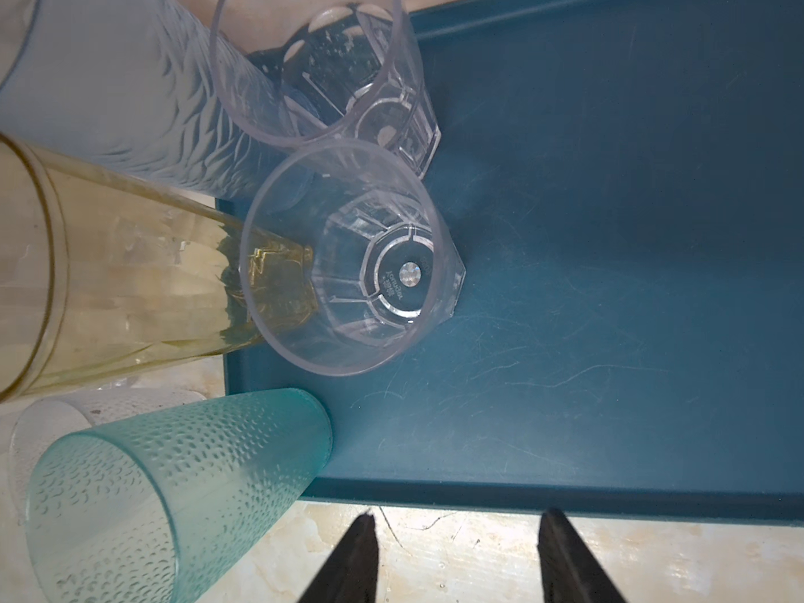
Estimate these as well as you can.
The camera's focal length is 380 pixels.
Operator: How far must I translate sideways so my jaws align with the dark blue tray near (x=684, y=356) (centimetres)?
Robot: 11.9 right
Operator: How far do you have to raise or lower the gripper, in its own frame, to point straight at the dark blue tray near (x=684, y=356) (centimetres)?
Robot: 2.1 down
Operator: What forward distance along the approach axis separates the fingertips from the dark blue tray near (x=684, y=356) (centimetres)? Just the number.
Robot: 11.3
